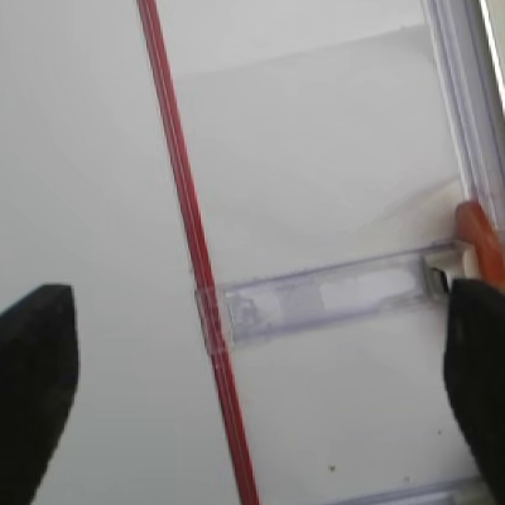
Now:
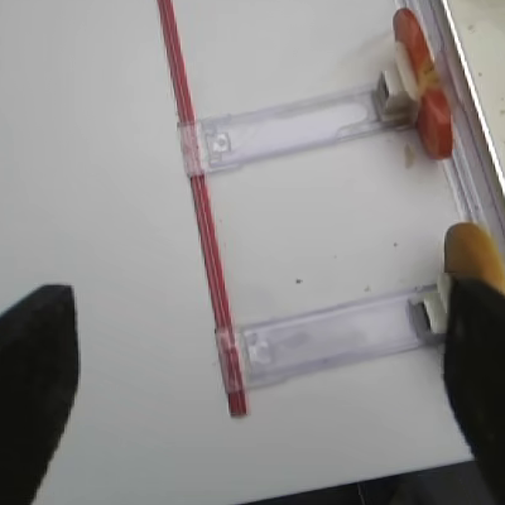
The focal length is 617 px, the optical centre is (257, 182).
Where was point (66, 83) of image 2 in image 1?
[58, 231]
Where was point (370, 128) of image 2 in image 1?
[418, 301]
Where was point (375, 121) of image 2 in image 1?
[424, 296]
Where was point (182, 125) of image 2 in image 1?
[200, 291]
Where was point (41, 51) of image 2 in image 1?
[23, 187]
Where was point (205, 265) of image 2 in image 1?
[231, 451]
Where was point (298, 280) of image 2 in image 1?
[331, 468]
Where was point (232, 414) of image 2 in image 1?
out of view
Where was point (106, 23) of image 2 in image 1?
[102, 154]
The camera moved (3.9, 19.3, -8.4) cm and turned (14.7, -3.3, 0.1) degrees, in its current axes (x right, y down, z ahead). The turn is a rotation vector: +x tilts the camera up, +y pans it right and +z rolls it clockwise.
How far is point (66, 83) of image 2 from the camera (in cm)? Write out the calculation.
Match in image 1: (58, 231)
Lens distortion: small
With the camera's turn undone = (58, 231) rotated by (-14.7, 3.3, -0.1) degrees = (87, 395)
Shift in y = 395 - 83 = 312 px
Pixels from centre = 395 - 182 = 213 px
Depth = (focal length * move down - pixels from centre * move ahead) / shift = (617 * 19.3 - 213 * (-8.4)) / 312 = (11908.1 - (-1789.2)) / 312 = 13697.3 / 312 = 43.9 cm
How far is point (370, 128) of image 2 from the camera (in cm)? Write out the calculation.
Match in image 1: (418, 301)
Lens distortion: small
With the camera's turn undone = (418, 301) rotated by (-14.7, 3.3, -0.1) degrees = (474, 481)
Shift in y = 481 - 128 = 353 px
Pixels from centre = 481 - 182 = 299 px
Depth = (focal length * move down - pixels from centre * move ahead) / shift = (617 * 19.3 - 299 * (-8.4)) / 353 = (11908.1 - (-2511.6)) / 353 = 14419.7 / 353 = 40.8 cm
